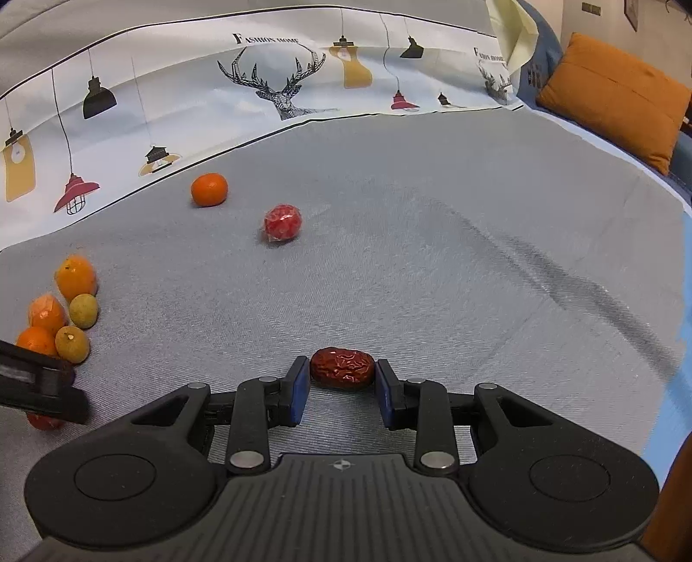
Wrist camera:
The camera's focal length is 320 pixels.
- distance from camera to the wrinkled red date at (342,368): 13.7 cm
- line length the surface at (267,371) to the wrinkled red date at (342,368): 4.5 cm
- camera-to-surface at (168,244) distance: 24.2 cm
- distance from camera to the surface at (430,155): 36.1 cm
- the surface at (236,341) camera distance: 17.2 cm
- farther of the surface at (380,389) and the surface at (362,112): The surface at (362,112)
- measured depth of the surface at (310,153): 36.0 cm
